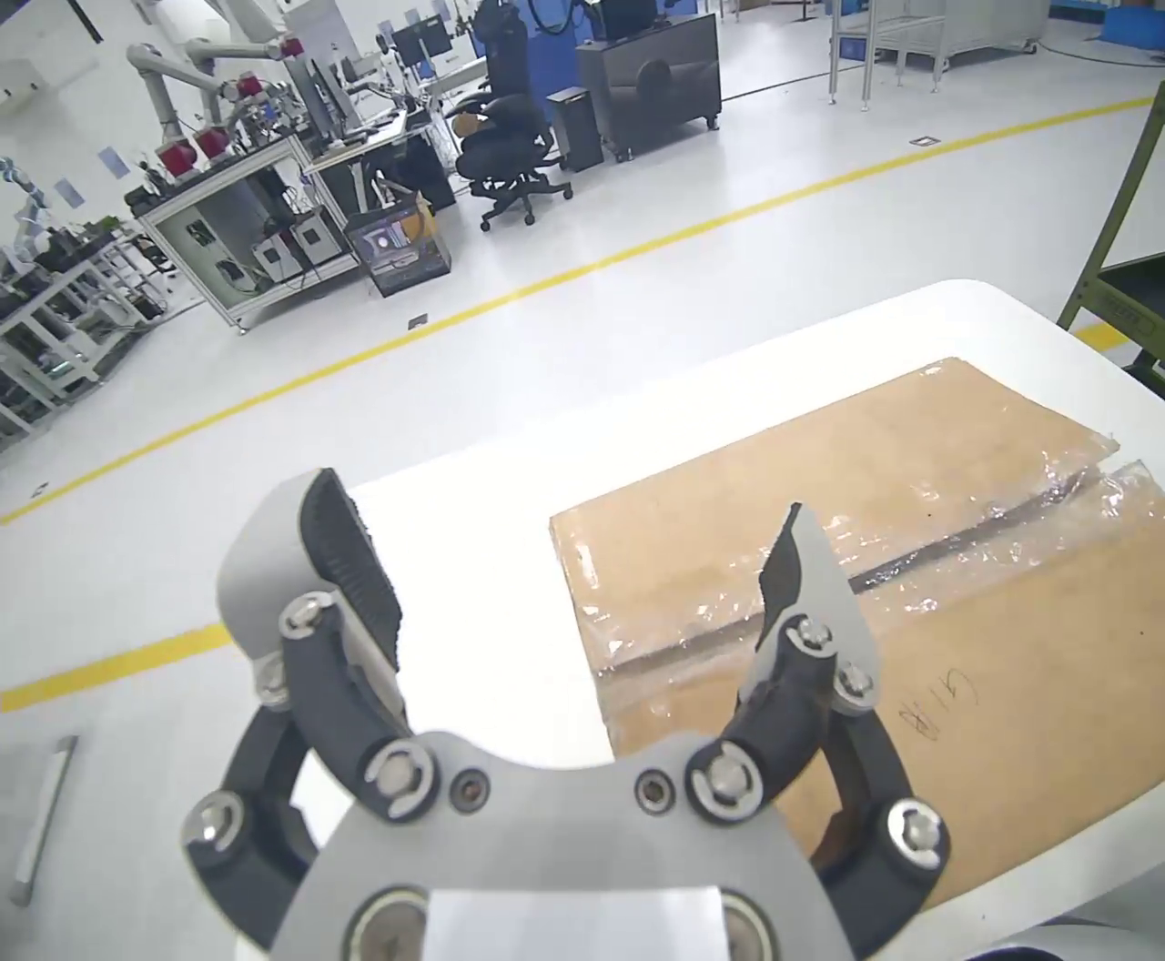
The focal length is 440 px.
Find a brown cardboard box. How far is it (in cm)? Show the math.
Pixel: (909, 581)
Endpoints: (805, 415), (989, 878)
Span in the image = sqrt((989 - 805)^2 + (878 - 415)^2) = 498 px
Real span: about 25.1 cm
Distance from the camera = focal length * real span / span in the image = 440 * 25.1 / 498 = 22.2 cm
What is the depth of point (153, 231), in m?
2.523
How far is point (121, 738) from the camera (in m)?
1.211
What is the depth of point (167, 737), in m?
1.174
